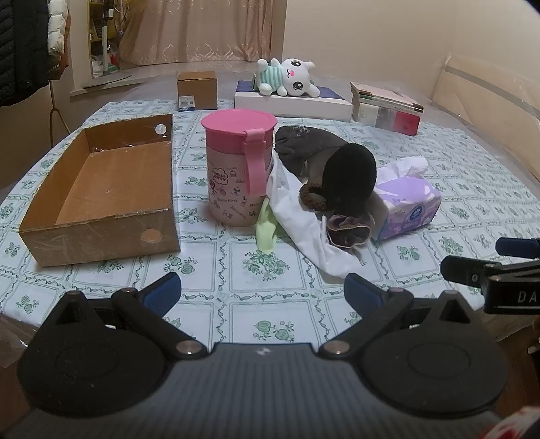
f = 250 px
Input: If the arm swaps the places of the tissue pack and the pink lidded cup, which way does the tissue pack travel in the image, right or left? Answer in JSON.
Output: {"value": "left"}
Input: Panning which way, left or right, would be sensible if you want the tissue pack centred in the shot? Answer in JSON.
Output: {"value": "right"}
Input: Listing the dark knit hat and the pink lidded cup by position from left to right, someone accidentally reversed the order. Which ended up first, the dark knit hat or the pink lidded cup? Answer in JSON.
Output: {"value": "the dark knit hat"}
